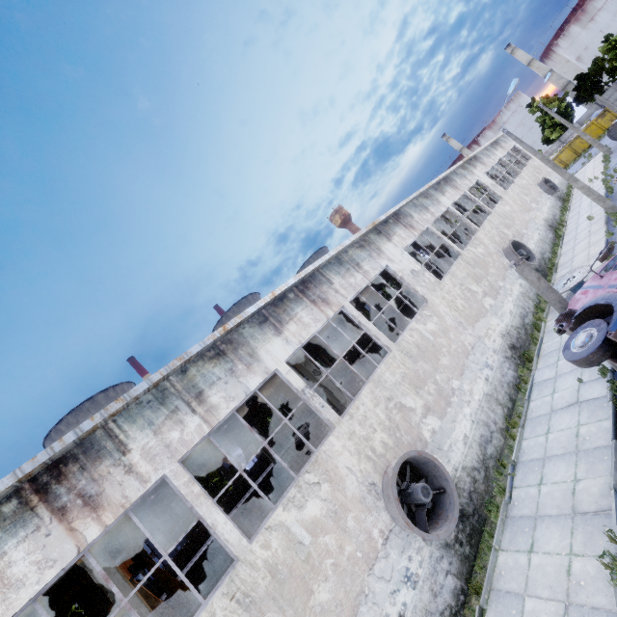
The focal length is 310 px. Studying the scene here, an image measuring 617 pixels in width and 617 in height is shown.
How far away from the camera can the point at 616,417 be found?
871cm

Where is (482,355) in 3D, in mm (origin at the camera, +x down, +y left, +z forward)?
(2121, -7892, 13992)

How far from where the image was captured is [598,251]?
1758 cm

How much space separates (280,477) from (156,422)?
20.3 meters

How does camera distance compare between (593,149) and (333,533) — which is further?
(593,149)

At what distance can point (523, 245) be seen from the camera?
20.8 meters

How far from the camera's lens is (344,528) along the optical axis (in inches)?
321

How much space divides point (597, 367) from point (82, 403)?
98.1m

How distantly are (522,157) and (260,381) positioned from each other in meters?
45.7

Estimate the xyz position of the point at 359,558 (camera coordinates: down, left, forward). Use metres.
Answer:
(6.41, -1.30, 7.90)

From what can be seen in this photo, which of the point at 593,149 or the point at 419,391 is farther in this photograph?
the point at 593,149

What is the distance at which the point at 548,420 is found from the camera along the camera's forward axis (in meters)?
10.8

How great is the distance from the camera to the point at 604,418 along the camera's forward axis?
29.6ft

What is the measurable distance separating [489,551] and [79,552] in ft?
33.6

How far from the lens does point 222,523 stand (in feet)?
23.9

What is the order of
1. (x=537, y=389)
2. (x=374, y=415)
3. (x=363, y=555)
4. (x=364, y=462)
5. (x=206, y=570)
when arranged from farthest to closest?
(x=206, y=570)
(x=537, y=389)
(x=374, y=415)
(x=364, y=462)
(x=363, y=555)

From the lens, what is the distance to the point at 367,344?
1419 inches

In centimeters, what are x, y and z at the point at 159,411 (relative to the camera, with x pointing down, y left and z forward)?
(270, 392, 811)

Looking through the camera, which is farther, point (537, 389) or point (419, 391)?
point (537, 389)

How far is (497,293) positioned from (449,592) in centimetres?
1422

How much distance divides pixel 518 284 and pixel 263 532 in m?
19.1

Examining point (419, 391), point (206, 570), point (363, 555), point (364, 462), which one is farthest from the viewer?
point (206, 570)

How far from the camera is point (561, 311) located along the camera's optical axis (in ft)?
31.1
